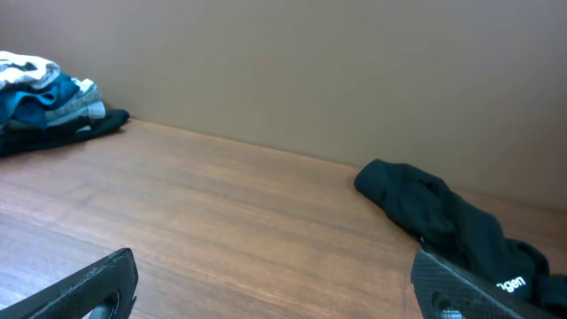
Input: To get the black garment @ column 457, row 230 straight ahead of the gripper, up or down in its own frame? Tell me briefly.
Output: Move down.
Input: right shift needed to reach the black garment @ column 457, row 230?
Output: Yep
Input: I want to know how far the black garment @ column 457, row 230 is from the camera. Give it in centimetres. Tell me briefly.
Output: Somewhere near 36.9 cm.
